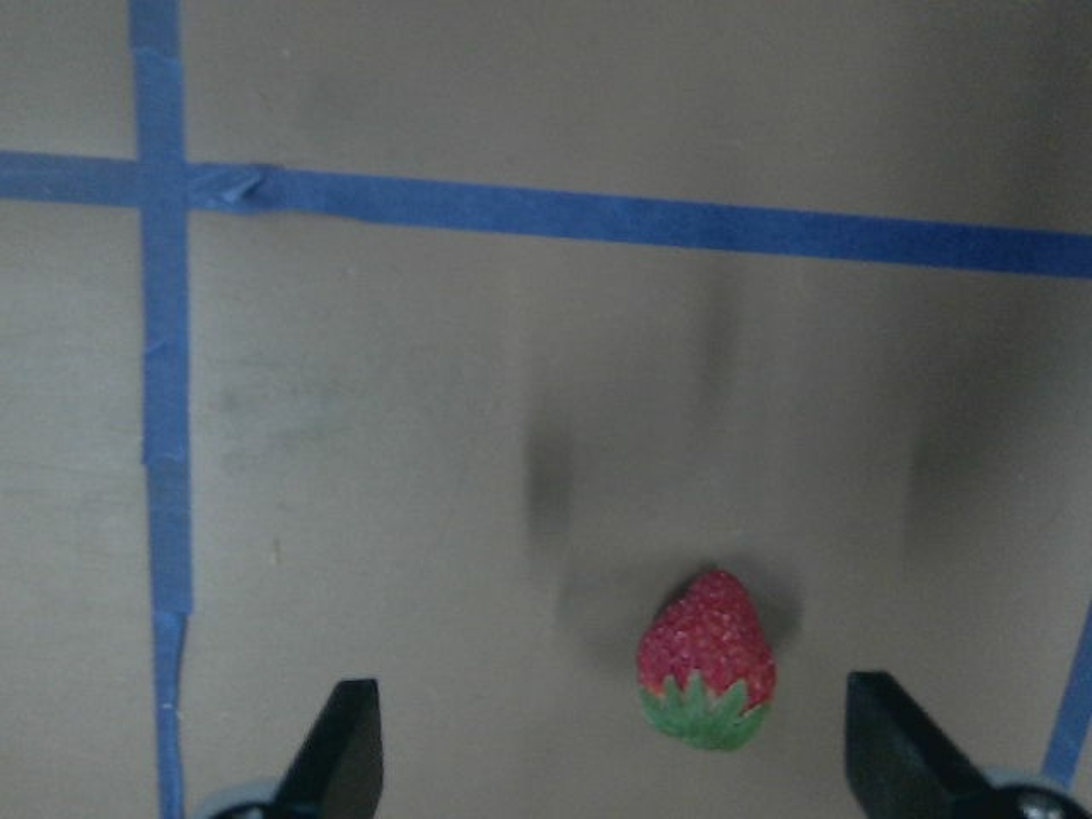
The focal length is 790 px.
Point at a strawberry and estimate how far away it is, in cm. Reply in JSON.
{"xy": [707, 674], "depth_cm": 17.7}
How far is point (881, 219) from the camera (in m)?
0.178
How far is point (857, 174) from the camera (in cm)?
17.5
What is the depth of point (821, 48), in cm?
16.8
